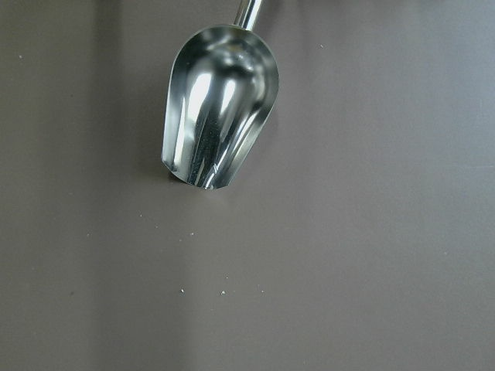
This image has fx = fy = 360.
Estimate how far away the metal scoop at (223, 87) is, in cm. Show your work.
Real size ≈ 14.6 cm
Edge pixels: (209, 188), (232, 24)
Apparent size = √((232 − 209)² + (188 − 24)²) = 166 px
Distance from the camera = focal length × real size / apparent size = 360 × 14.6 / 166 = 31.7 cm
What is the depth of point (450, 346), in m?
0.346
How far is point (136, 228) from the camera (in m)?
0.348
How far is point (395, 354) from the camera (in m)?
0.345
